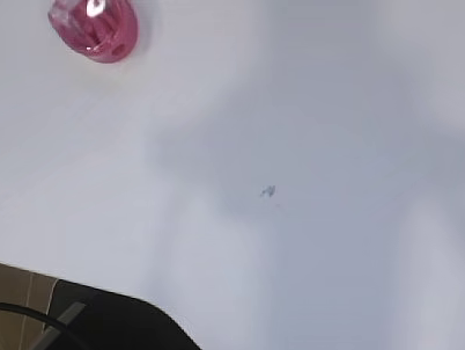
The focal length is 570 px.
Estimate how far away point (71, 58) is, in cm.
30.4
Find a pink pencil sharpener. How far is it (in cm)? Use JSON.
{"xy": [98, 29], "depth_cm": 28.0}
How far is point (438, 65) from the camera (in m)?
0.28
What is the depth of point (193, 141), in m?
0.30
